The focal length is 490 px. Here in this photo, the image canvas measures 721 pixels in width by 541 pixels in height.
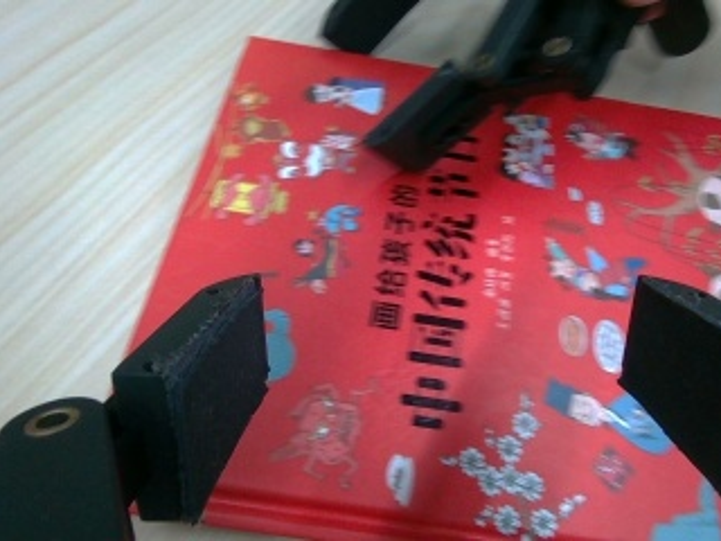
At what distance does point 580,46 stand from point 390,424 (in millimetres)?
114

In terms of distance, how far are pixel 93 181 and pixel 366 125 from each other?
10.1 centimetres

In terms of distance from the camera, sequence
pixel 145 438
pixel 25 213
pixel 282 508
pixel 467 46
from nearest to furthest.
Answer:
pixel 145 438
pixel 282 508
pixel 25 213
pixel 467 46

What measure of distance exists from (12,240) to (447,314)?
0.486 ft

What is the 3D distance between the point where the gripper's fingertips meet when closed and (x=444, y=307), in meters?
0.04

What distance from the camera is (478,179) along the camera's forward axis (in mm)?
174

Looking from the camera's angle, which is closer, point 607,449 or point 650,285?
point 650,285

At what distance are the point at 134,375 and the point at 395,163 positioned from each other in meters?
0.12

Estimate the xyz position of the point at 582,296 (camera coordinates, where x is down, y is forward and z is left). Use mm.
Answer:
(9, 154, -73)

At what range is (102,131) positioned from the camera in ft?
0.64

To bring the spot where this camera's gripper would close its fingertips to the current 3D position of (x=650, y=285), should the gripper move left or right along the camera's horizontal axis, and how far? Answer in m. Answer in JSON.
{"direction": "right", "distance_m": 0.033}

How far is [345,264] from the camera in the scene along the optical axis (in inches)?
6.24

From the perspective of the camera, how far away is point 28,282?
0.17 meters

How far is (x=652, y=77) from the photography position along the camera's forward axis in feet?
0.70

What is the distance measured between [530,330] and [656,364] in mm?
66

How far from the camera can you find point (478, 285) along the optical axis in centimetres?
15.6

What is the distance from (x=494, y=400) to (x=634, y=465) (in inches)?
1.71

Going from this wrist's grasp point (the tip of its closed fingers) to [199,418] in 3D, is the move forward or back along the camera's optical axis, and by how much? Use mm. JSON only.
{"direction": "back", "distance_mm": 38}

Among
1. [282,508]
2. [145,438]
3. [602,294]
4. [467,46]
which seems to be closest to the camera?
[145,438]

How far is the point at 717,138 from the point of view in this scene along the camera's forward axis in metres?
0.18

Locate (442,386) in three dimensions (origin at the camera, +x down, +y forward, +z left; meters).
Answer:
(0.034, 0.143, -0.025)

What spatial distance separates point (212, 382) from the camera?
0.251 feet

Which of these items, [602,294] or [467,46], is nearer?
[602,294]

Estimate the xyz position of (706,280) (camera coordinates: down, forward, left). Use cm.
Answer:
(0.4, 15.7, -11.9)

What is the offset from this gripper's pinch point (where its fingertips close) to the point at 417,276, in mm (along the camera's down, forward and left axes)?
(-5, 46, 1)

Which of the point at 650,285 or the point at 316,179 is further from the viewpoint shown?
the point at 316,179

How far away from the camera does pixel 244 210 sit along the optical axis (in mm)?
167
